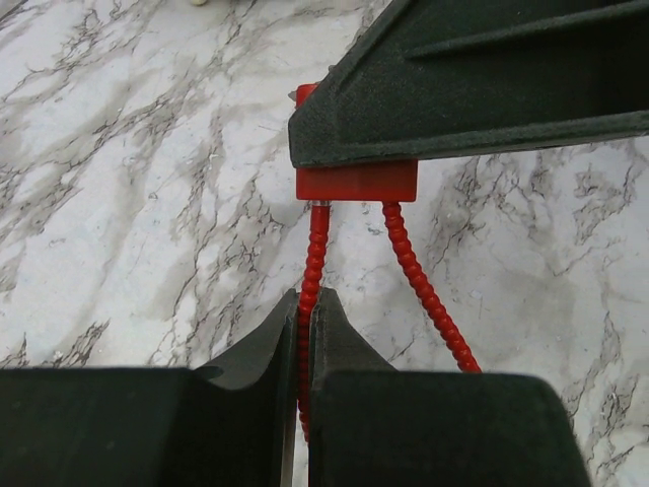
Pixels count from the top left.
Which object, the surface at (250, 82) or the surface at (579, 87), has more distance to the camera?
=> the surface at (250, 82)
I want to know how far the surface at (221, 281) is from the camera. Report lengths in centimeters. Round it.
=> around 28 cm
how about the surface at (110, 358), is it farther than 20 cm from the camera
Yes or no?
=> yes
